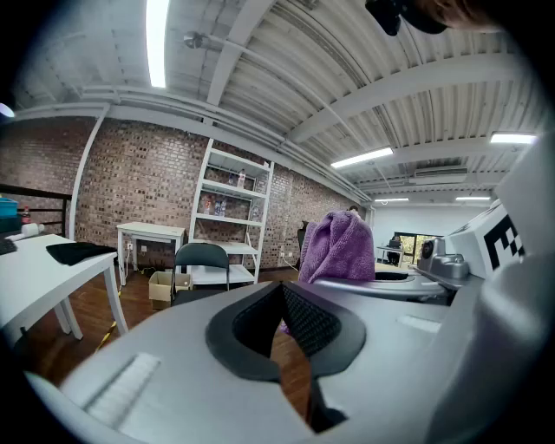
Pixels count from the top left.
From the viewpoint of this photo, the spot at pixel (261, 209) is 2.6 m away.
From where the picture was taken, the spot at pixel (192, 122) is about 1.7 m away.
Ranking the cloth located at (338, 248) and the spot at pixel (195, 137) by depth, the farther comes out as the spot at pixel (195, 137).
